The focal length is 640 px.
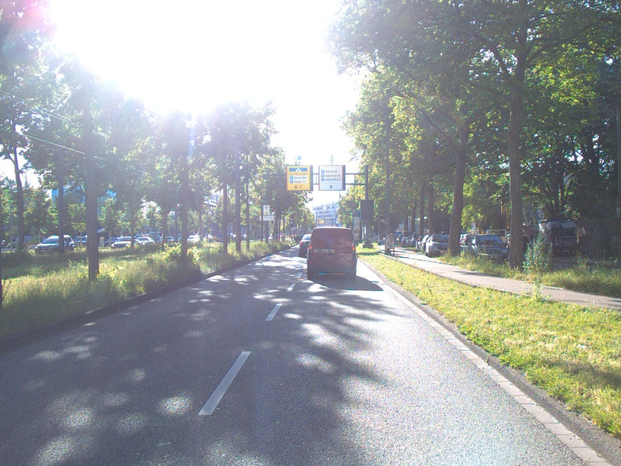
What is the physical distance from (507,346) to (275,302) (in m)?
7.61

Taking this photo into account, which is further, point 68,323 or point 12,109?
point 12,109

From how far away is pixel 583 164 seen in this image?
49.8 metres

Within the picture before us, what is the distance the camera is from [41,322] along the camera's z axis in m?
9.81

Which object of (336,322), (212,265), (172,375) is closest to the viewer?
(172,375)

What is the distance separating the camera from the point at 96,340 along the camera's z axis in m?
9.39

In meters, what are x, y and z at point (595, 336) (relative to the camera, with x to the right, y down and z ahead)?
(3.73, 1.29, 8.25)

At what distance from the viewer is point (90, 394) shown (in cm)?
634

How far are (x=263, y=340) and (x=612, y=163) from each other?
52.6 m

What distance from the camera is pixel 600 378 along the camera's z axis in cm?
594

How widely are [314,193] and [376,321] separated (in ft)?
179

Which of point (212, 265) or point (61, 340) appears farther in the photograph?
point (212, 265)

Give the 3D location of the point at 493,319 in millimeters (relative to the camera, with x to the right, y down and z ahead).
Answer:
(2865, 1297, 9939)

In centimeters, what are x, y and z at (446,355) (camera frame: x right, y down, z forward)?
(176, 151, 823)

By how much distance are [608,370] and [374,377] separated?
241cm

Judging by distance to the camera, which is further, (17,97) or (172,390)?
(17,97)

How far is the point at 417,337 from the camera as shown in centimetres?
971

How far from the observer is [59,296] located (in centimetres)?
1236

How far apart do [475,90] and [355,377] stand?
1636cm

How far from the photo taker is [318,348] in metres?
8.87

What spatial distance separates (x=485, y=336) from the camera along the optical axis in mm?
8570

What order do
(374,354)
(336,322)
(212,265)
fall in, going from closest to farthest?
(374,354) < (336,322) < (212,265)

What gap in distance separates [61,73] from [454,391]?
45.6 feet
